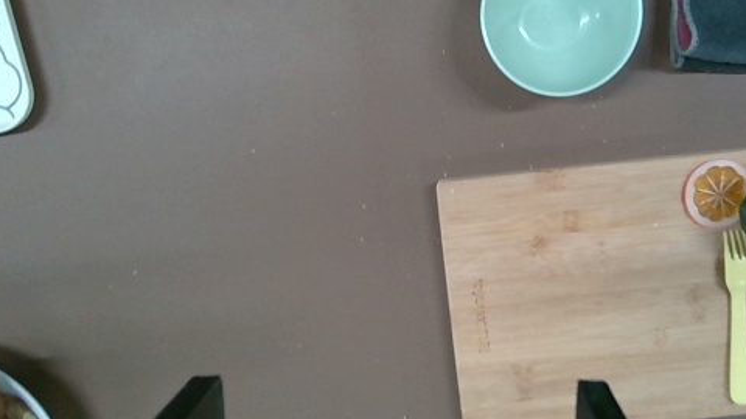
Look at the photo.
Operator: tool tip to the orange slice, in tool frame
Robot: Right: 23.8 cm, then up: 1.1 cm, then forward: 33.4 cm
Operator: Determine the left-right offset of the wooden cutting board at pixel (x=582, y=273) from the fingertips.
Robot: Right: 13.1 cm
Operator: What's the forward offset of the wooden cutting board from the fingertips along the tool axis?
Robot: 34.5 cm
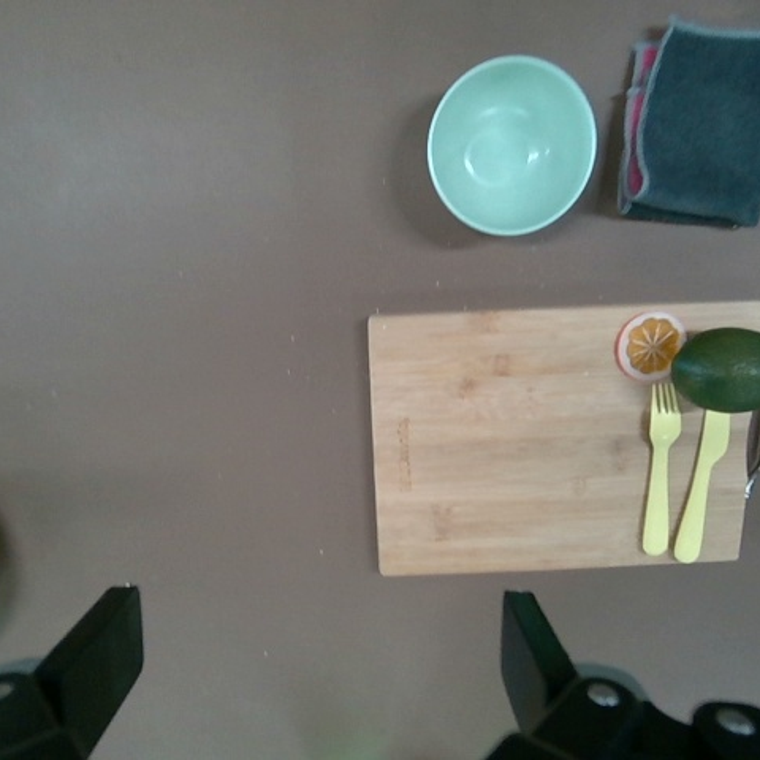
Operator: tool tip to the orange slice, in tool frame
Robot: Right: 24.6 cm, then up: 5.6 cm, then forward: 34.4 cm
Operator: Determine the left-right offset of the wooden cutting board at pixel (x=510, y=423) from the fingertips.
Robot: Right: 13.6 cm
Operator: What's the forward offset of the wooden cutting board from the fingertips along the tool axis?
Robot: 36.0 cm
